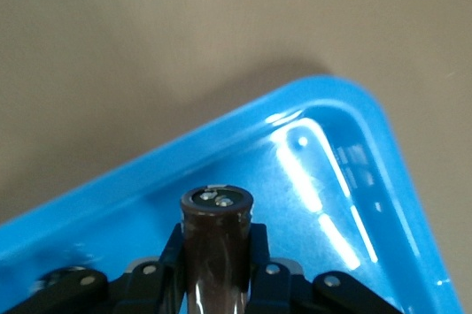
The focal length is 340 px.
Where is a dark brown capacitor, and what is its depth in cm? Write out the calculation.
Location: (215, 209)
Endpoints: (185, 260), (248, 260)
Apparent span = 248 − 185 = 63 px
Actual span ≈ 2.4 cm
Distance = focal length × actual span / apparent span = 340 × 2.4 / 63 = 13.0 cm
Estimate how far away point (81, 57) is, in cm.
17.9
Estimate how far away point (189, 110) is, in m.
0.188
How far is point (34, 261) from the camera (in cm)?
18.9
